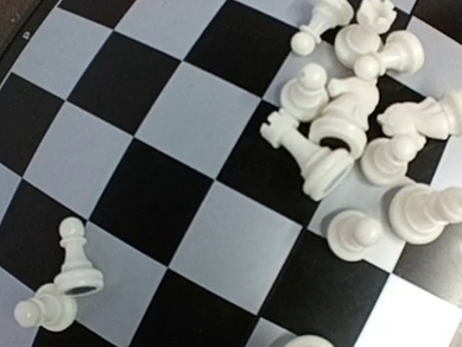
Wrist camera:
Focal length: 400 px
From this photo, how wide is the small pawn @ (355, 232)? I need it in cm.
1.5cm or so.
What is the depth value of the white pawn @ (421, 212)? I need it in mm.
The depth is 119mm.
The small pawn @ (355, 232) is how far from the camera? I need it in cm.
Approximately 12.2cm.
